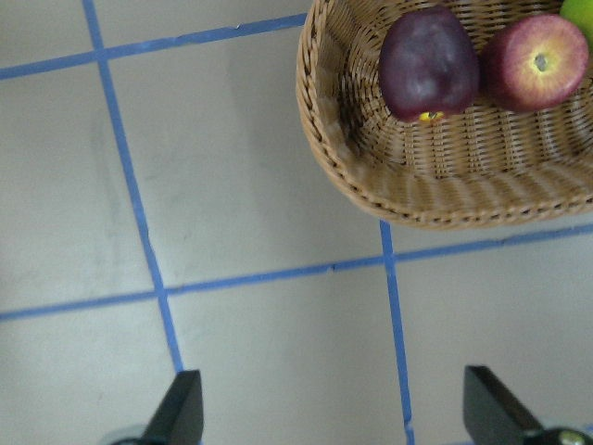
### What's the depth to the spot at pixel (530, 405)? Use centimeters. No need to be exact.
~50 cm.

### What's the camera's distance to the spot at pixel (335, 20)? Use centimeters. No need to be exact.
~35 cm.

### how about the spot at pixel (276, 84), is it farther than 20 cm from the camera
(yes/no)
Yes.

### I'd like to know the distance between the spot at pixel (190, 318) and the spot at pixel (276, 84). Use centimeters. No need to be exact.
~26 cm.

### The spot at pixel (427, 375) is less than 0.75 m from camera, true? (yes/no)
Yes.

